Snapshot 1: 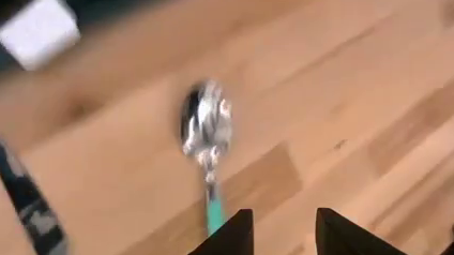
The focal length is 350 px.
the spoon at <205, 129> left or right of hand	Left
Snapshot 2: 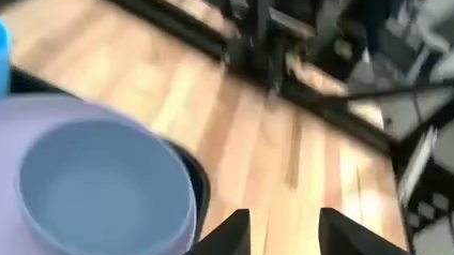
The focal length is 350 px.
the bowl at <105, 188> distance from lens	37.0 centimetres
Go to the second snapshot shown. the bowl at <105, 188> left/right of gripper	Left
